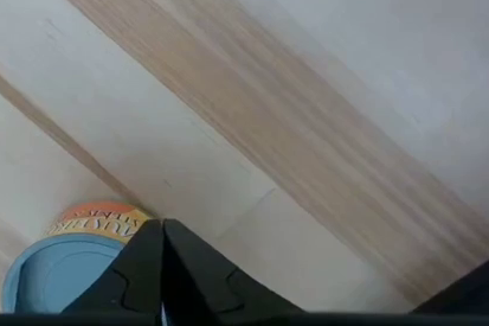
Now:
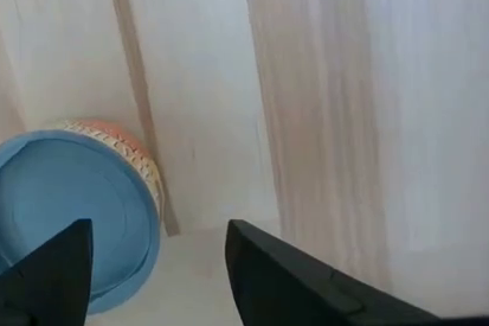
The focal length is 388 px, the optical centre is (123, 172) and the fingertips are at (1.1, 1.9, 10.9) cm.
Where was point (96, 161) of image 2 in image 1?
[80, 247]
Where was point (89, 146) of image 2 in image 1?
[64, 241]
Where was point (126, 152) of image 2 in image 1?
[97, 224]
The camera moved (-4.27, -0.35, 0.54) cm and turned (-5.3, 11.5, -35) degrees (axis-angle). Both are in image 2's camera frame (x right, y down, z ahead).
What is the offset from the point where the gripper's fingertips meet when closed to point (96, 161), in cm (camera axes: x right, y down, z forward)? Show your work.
In image 1: (80, 247)
Lens distortion: small
Corrected for the turn = (80, 247) rotated by (5.3, -11.5, 35) degrees = (-23, 152)
Shift in x = -23 - 96 = -119 px
Pixels from centre = -23 - 123 = -146 px
Depth = (focal length * move right - pixels from centre * move ahead) / shift = (388 * (-4.27) - (-146) * 0.54) / (-119) = (-1656.76 - (-78.84)) / (-119) = -1577.92 / (-119) = 13.3 cm
Right of the camera = (x - centre x) * depth / focal length = (96 - 123) * 13.3 / 388 = -0.9 cm
Down from the camera = (y - centre y) * depth / focal length = (161 - 172) * 13.3 / 388 = -0.4 cm
Offset = (right, down, depth) - fingertips = (-0.9, -0.4, 13.3) - (1.1, 1.9, 10.9) = (-2.0, -2.3, 2.4) cm
Between the fingers? no
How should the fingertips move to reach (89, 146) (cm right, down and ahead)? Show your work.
In image 1: (64, 241)
Lens distortion: small
Corrected for the turn = (64, 241) rotated by (5.3, -11.5, 35) degrees = (-34, 137)
Shift in x = -34 - 89 = -123 px
Pixels from centre = -34 - 123 = -157 px
Depth = (focal length * move right - pixels from centre * move ahead) / shift = (388 * (-4.27) - (-157) * 0.54) / (-123) = (-1656.76 - (-84.78)) / (-123) = -1571.98 / (-123) = 12.8 cm
Right of the camera = (x - centre x) * depth / focal length = (89 - 123) * 12.8 / 388 = -1.1 cm
Down from the camera = (y - centre y) * depth / focal length = (146 - 172) * 12.8 / 388 = -0.9 cm
Offset = (right, down, depth) - fingertips = (-1.1, -0.9, 12.8) - (1.1, 1.9, 10.9) = (-2.2, -2.8, 1.9) cm
Between the fingers? no
